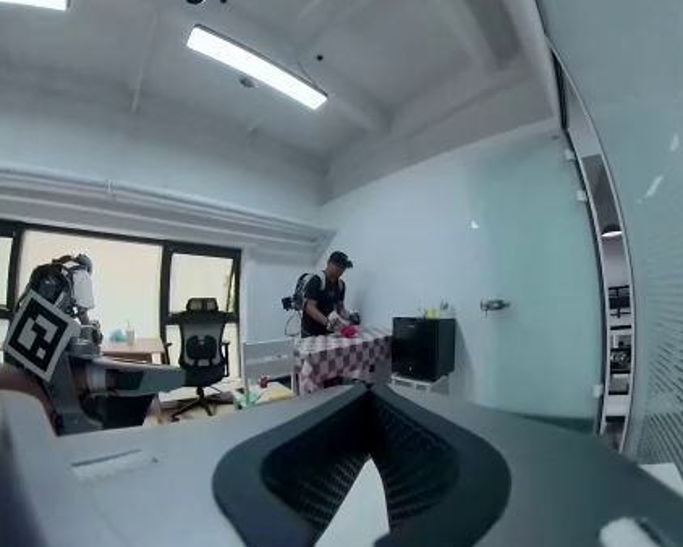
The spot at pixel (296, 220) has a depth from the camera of 115.2 inches.
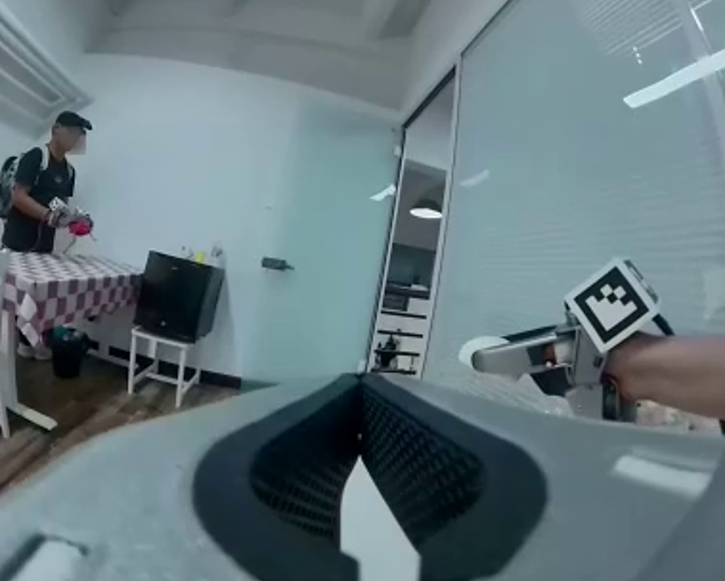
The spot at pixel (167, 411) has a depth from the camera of 61.5 inches.
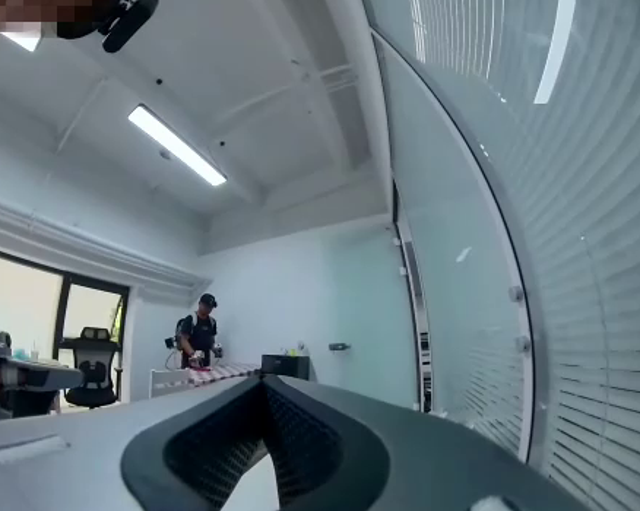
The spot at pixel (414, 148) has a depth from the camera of 40.1 inches.
